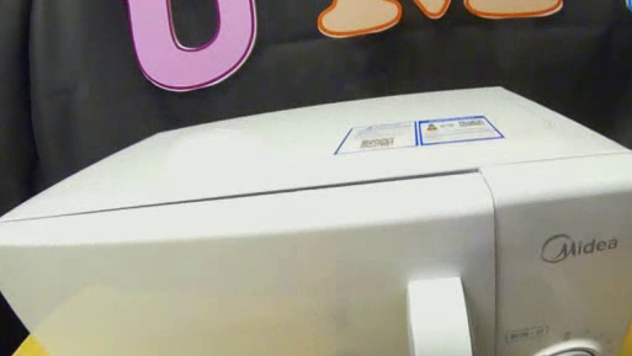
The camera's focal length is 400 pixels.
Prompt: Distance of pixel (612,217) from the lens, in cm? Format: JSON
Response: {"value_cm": 11.2}

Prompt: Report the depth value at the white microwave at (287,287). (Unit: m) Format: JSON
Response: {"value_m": 0.152}

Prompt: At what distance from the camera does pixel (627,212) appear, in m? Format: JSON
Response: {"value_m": 0.110}

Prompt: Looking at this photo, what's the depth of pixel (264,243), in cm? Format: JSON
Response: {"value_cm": 14.6}

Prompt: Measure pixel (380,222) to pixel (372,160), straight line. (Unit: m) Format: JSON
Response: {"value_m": 0.047}

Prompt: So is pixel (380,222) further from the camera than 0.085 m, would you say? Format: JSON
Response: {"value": true}

